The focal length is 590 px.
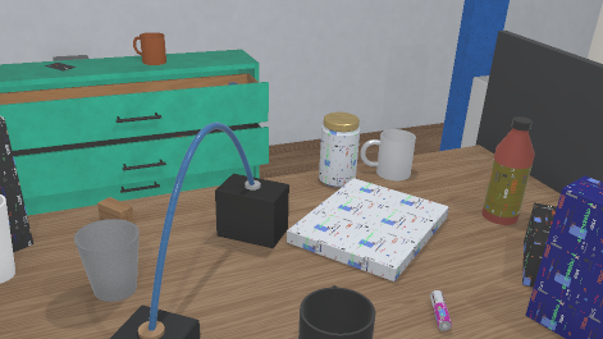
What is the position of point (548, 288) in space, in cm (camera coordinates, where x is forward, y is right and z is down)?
(75.2, 32.2, 15.5)

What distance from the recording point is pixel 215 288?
82.6 centimetres

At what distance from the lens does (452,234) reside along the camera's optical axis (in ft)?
3.211

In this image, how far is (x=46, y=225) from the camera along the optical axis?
0.961 meters

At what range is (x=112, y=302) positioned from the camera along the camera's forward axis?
79.1 centimetres

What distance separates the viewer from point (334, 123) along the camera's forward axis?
1066 millimetres

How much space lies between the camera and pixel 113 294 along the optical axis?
78.6 cm

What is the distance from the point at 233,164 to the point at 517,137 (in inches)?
49.12

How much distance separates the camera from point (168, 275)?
2.788 ft

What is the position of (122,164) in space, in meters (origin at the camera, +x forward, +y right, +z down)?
(1.906, -0.565, -0.014)

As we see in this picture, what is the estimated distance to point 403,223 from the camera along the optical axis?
3.153ft

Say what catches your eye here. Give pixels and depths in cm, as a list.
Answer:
- jar (338,149): 107.9 cm
- battery (441,311): 76.7 cm
